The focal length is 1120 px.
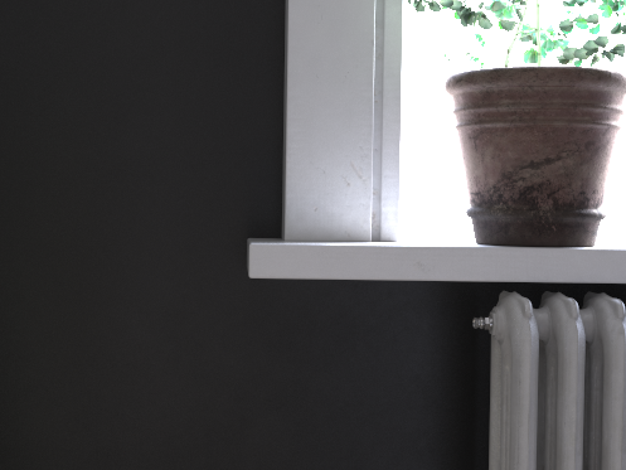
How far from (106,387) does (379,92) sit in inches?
34.1

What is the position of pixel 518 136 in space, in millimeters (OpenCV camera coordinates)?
(392, -188, 2158)

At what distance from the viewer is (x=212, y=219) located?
2.42 m

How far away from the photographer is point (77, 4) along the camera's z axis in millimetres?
2384

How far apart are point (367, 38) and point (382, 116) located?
0.54ft

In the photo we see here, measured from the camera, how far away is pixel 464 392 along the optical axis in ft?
8.11

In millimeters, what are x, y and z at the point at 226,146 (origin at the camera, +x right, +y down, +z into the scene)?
(-189, -192, 2417)

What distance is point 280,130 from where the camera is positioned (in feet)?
7.95

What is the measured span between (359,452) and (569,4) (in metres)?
1.05

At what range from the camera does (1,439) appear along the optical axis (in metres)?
2.40

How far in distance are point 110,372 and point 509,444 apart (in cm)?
86

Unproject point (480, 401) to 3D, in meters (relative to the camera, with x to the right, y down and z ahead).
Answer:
(0.37, 0.36, 2.47)

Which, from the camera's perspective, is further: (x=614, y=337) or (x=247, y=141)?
(x=247, y=141)

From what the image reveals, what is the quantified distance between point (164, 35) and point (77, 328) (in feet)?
2.17

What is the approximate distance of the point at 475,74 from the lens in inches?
85.7

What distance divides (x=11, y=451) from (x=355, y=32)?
1161 mm

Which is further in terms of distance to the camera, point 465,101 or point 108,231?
point 108,231

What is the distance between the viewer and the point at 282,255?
214 cm

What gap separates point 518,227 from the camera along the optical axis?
219 cm

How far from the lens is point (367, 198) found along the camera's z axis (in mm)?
2303

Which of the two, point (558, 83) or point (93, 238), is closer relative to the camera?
point (558, 83)
